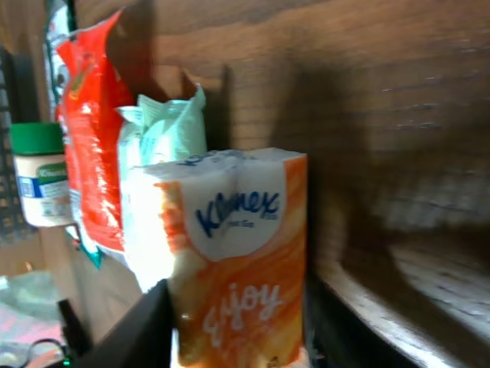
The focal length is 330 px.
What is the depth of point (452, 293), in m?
0.077
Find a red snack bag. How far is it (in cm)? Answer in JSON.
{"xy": [97, 92], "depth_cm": 17.5}
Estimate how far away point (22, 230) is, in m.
0.607
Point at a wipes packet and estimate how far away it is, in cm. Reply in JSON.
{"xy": [215, 205], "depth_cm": 7.9}
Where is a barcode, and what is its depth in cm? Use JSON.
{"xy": [25, 182], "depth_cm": 26.0}
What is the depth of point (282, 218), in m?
0.088
